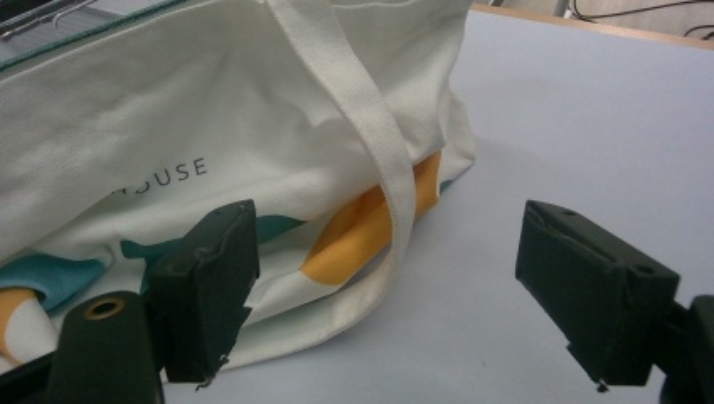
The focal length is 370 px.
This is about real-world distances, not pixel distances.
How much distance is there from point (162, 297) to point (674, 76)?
14.67 inches

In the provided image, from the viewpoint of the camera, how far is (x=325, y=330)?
0.573 ft

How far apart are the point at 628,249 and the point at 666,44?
348 mm

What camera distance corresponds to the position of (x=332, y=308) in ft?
0.600

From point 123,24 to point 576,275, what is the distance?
0.182 metres

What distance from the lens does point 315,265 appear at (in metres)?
0.175

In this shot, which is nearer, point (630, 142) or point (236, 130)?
point (236, 130)

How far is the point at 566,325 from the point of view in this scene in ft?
0.258

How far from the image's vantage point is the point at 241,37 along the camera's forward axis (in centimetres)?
16.9

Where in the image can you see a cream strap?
(371,127)

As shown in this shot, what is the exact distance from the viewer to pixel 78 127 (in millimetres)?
157

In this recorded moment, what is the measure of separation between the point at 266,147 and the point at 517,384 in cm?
16.3

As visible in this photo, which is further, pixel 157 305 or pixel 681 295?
pixel 681 295

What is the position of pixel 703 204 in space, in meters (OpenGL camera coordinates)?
(0.199, -0.002, -0.208)

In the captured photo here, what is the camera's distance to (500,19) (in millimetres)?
363

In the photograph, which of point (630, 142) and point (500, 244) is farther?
point (630, 142)

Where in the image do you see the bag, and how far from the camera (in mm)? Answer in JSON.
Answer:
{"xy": [170, 127], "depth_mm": 175}

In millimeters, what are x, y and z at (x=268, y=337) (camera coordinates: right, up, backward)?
(-43, -66, -178)

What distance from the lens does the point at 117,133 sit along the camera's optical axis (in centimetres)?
16.4
